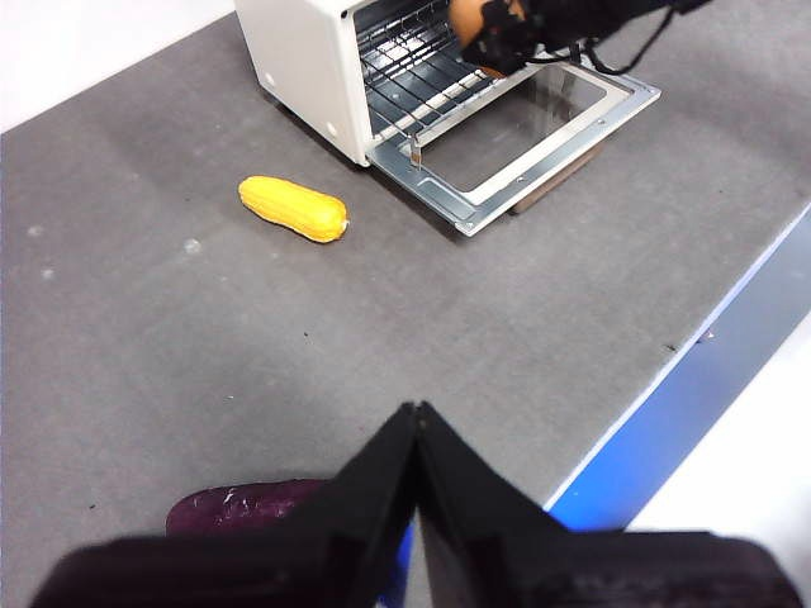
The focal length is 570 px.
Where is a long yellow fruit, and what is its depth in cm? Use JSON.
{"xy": [292, 209], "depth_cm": 57.8}
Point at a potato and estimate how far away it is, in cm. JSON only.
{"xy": [472, 19], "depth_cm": 49.5}
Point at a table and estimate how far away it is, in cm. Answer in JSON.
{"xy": [190, 341], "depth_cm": 54.0}
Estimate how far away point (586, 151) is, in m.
0.585
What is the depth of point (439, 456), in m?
0.100
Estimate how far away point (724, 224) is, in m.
0.574
